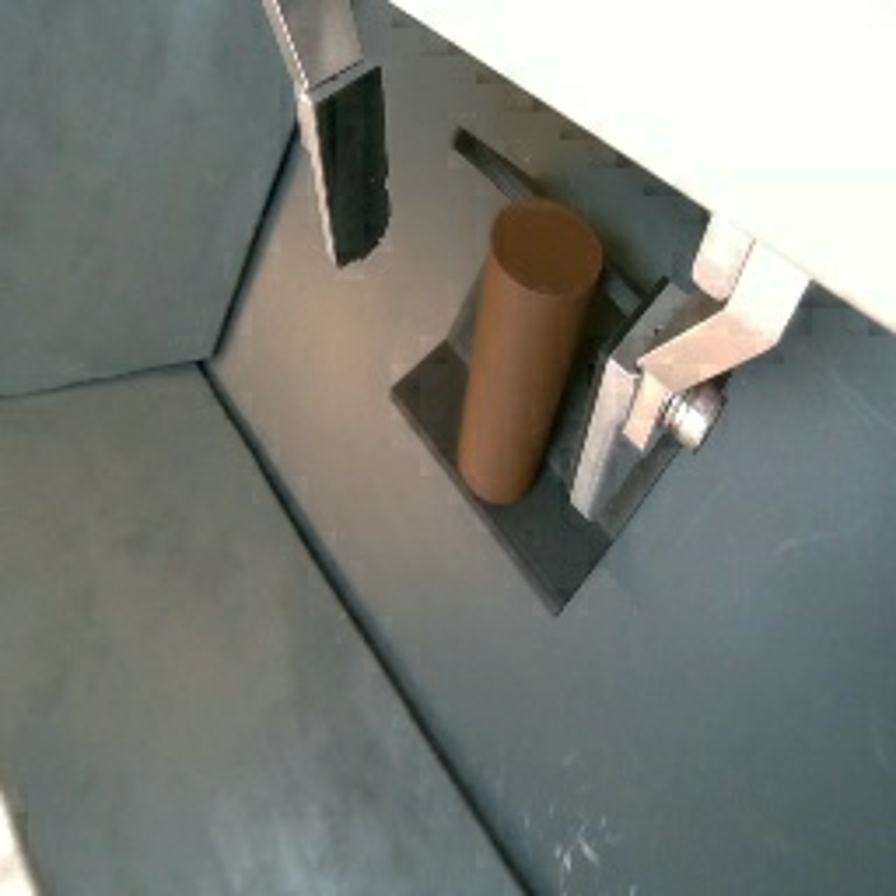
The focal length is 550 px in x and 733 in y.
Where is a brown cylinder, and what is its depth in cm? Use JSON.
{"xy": [544, 267], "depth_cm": 18.7}
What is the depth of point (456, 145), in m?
0.216
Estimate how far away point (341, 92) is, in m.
0.140
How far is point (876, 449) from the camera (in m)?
0.212
